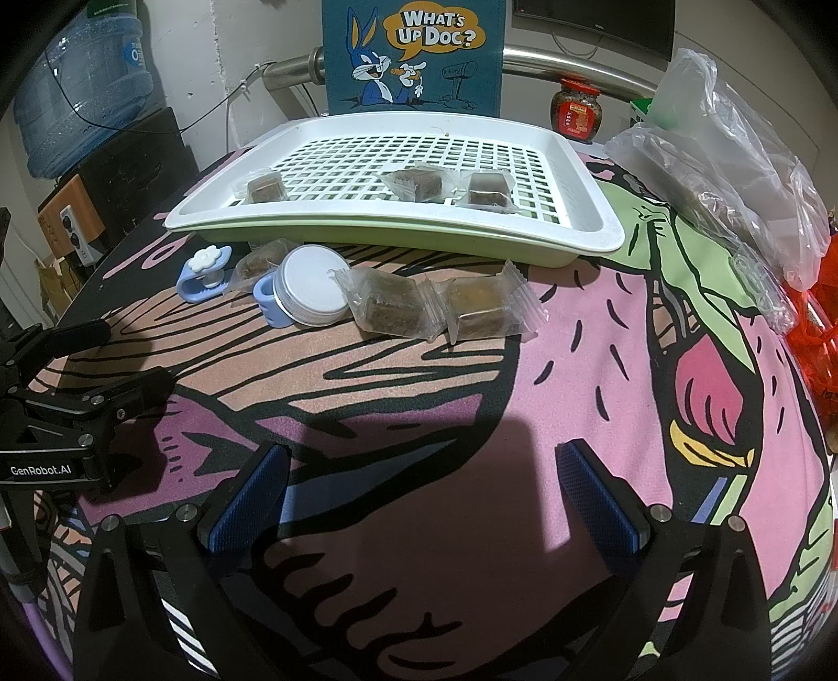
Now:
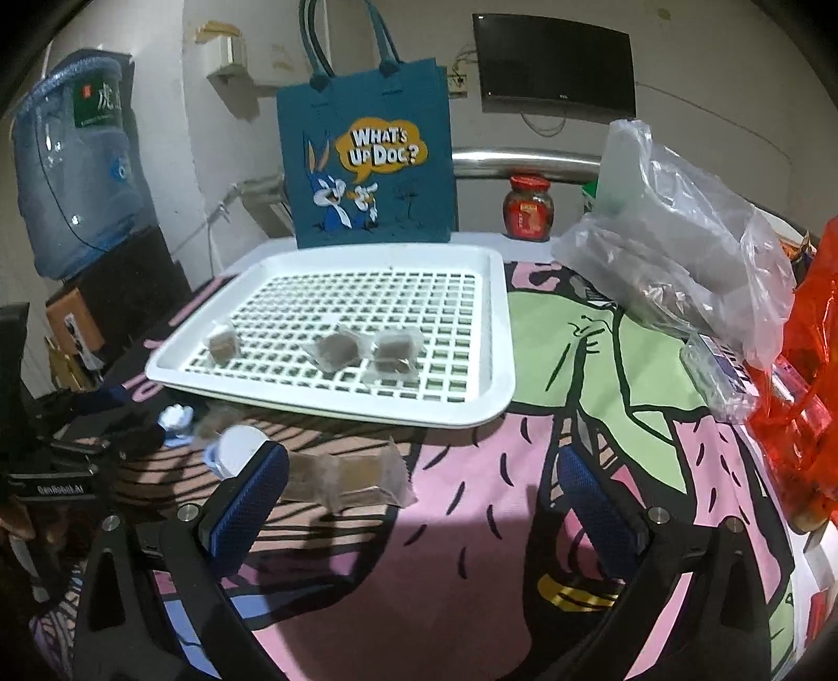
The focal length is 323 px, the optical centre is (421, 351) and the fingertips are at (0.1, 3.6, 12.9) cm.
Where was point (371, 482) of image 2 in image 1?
[497, 303]
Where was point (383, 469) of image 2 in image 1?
[505, 292]
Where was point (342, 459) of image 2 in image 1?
[449, 283]
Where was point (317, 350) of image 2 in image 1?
[393, 182]
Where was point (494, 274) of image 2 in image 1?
[565, 147]
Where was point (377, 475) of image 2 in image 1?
[501, 297]
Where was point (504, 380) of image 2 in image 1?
[612, 222]
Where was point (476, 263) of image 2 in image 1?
[538, 140]
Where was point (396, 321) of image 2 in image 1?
[470, 170]
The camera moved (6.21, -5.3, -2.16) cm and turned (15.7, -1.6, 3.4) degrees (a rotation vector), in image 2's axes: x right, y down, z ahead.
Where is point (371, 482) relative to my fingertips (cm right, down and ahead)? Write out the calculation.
In image 1: (497, 303)
Lens distortion: small
Corrected for the turn = (497, 303) rotated by (-15.7, 1.6, -3.4) degrees = (506, 387)
Disparity in x = 506 - 371 = 135 px
Pixels from centre = 506 - 421 = 85 px
Depth = (focal length * move right - pixels from centre * move ahead) / disparity = (323 * 6.21 - 85 * (-2.16)) / 135 = (2005.83 - (-183.6)) / 135 = 2189.43 / 135 = 16.2 cm
Right of the camera: about -2.7 cm
Down from the camera: about 7.0 cm
Offset = (right, down, depth) - fingertips = (-2.7, 7.0, 16.2) - (0.1, 3.6, 12.9) = (-2.8, 3.4, 3.3) cm
Between the fingers? no
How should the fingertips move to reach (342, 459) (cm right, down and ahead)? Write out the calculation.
In image 1: (449, 283)
Lens distortion: small
Corrected for the turn = (449, 283) rotated by (-15.7, 1.6, -3.4) degrees = (456, 371)
Disparity in x = 456 - 342 = 114 px
Pixels from centre = 456 - 421 = 35 px
Depth = (focal length * move right - pixels from centre * move ahead) / disparity = (323 * 6.21 - 35 * (-2.16)) / 114 = (2005.83 - (-75.6)) / 114 = 2081.43 / 114 = 18.3 cm
Right of the camera: about -4.8 cm
Down from the camera: about 6.5 cm
Offset = (right, down, depth) - fingertips = (-4.8, 6.5, 18.3) - (0.1, 3.6, 12.9) = (-4.9, 2.9, 5.4) cm
Between the fingers? no
